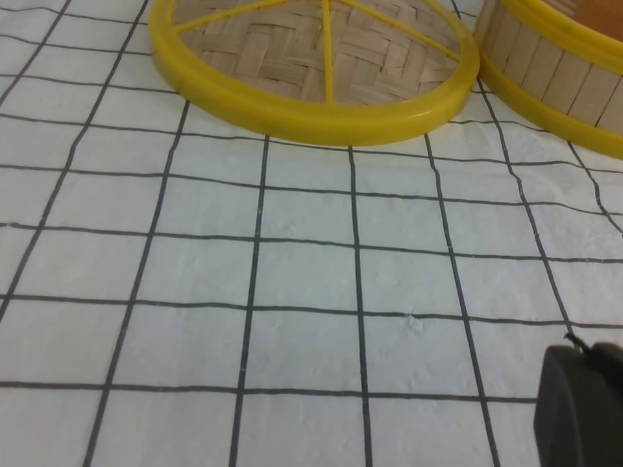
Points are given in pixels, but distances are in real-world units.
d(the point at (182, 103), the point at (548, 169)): 22cm
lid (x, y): (317, 65)
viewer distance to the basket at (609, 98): 34cm
